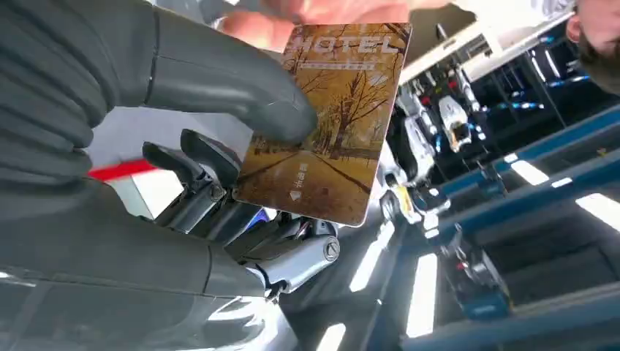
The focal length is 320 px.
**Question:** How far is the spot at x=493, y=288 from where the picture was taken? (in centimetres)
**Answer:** The range from the camera to the spot at x=493, y=288 is 193.9 centimetres.

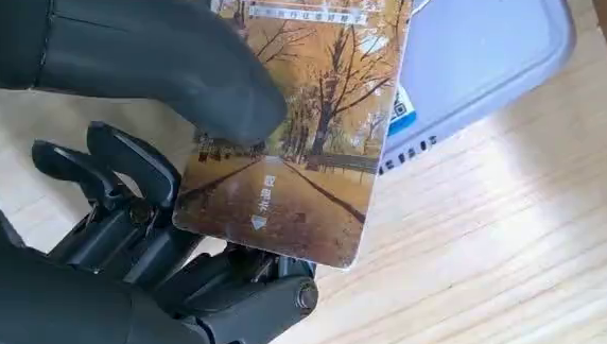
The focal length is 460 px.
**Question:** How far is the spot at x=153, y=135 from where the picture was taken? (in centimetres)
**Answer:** The range from the camera to the spot at x=153, y=135 is 21.5 centimetres.

